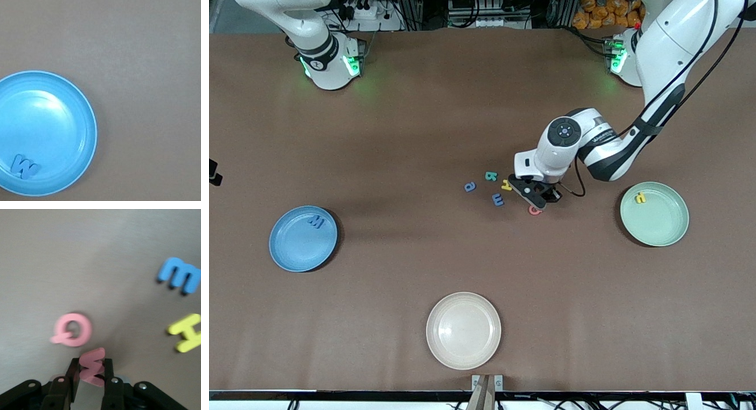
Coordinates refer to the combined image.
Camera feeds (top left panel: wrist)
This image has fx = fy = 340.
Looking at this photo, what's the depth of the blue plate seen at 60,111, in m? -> I'd estimate 0.542 m.
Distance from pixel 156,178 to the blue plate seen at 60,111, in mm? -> Roughly 192 mm in a straight line.
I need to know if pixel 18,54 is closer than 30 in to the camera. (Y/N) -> Y
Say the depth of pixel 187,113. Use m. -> About 0.577 m from the camera.
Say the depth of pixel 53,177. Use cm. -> Roughly 53.8 cm from the viewpoint.
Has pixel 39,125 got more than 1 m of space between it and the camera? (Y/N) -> N
